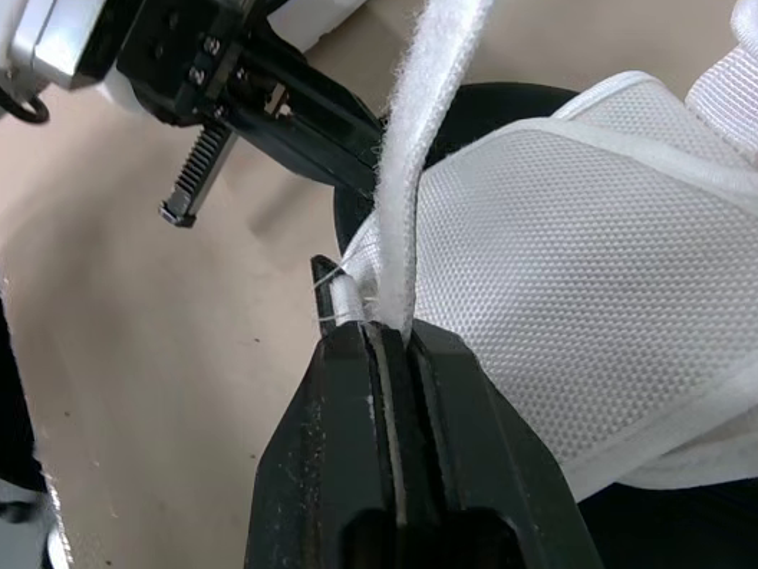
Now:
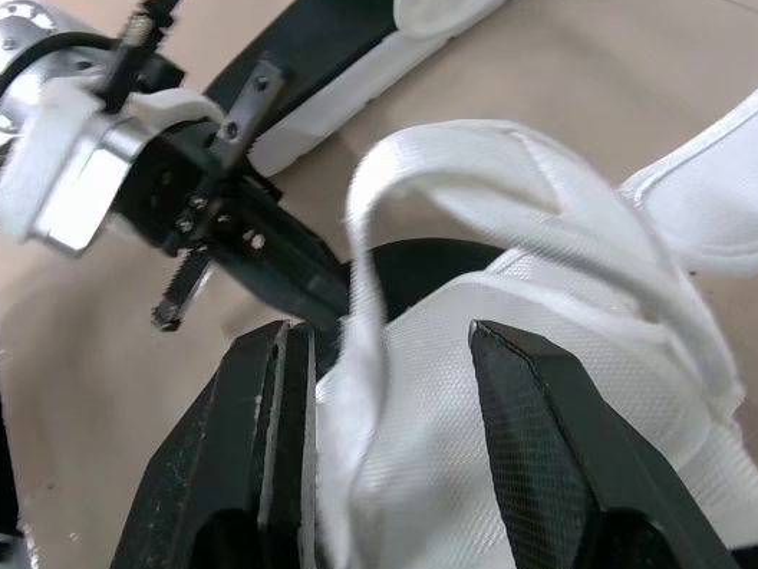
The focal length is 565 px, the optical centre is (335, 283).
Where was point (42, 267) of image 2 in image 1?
[42, 189]
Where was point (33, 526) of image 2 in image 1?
[50, 458]
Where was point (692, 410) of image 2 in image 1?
out of view
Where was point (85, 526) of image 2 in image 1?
[107, 452]
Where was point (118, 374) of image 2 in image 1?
[133, 289]
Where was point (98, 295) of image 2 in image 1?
[105, 209]
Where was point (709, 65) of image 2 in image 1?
out of view
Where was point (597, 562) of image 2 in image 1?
on the gripper
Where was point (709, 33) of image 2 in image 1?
out of view
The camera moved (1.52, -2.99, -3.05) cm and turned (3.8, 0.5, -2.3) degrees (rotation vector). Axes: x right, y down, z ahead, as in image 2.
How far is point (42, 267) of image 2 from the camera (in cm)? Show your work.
Match in image 1: (42, 189)
Lens distortion: small
With the camera's turn undone = (42, 189) rotated by (-3.8, -0.5, 2.3) degrees = (42, 215)
Parallax in y = 215 - 267 = -52 px
Pixels from centre = 215 - 283 = -68 px
Depth = (focal length · move down - pixels from centre · move ahead) / parallax = (565 · (-2.99) - (-68) · (-3.05)) / (-52) = (-1689.35 - 207.4) / (-52) = -1896.75 / (-52) = 36.5 cm
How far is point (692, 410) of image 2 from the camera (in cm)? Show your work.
Match in image 1: out of view, so can't triangulate
Estimated depth ≈ 10.3 cm
